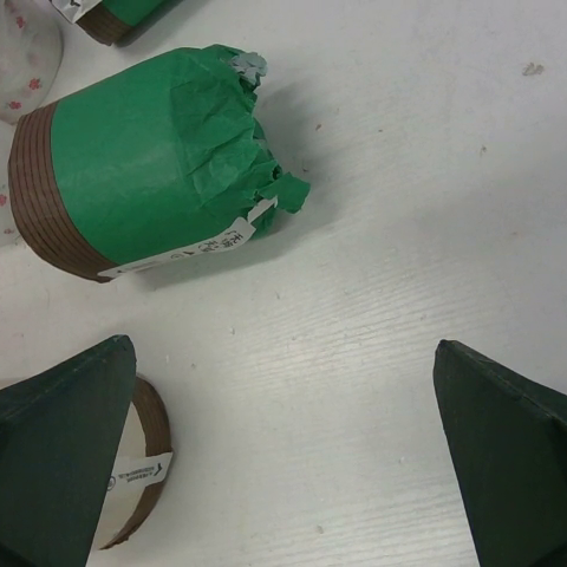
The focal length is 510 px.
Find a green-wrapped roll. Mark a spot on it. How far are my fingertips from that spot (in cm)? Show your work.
Where the fingertips would meet: at (282, 345), depth ≈ 14.9 cm
Green-wrapped roll: at (148, 180), depth ≈ 26.6 cm
Ahead = object depth − fingertip depth = 26.6 − 14.9 = 11.7 cm
Right of the fingertips ≈ -7.2 cm
Down from the fingertips ≈ -7.2 cm
Straight-line distance = √(ahead² + right² + down²) = √(11.7² + (-7.2)² + (-7.2)²) = 15.5 cm
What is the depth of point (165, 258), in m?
0.311
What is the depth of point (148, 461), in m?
0.317
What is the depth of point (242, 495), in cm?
32.1
